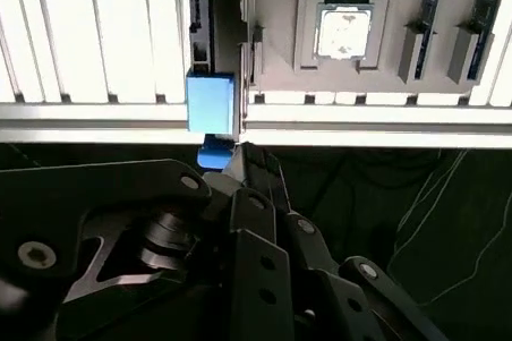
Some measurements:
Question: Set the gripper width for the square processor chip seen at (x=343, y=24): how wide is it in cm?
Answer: 3.5

